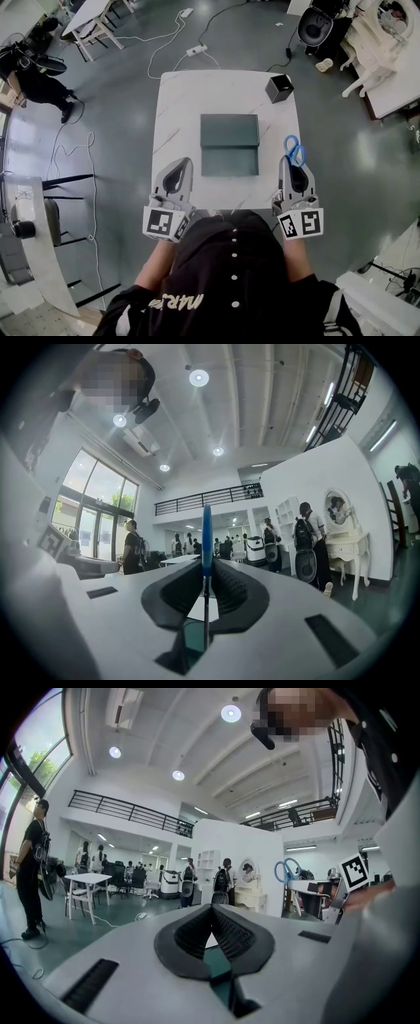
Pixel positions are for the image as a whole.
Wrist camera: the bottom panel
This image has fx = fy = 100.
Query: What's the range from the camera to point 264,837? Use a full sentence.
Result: From the viewpoint of this photo, point 264,837 is 214cm away.
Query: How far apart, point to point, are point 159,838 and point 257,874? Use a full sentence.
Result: The direct distance between point 159,838 and point 257,874 works out to 384cm.
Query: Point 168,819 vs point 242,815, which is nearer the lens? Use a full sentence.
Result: Checking point 168,819 against point 242,815, the one with less depth is point 168,819.
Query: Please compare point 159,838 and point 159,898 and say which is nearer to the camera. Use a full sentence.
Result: Of the two, point 159,838 and point 159,898, the one nearest the camera is point 159,898.
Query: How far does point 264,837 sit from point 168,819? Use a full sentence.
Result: Point 168,819 and point 264,837 are 413cm apart.
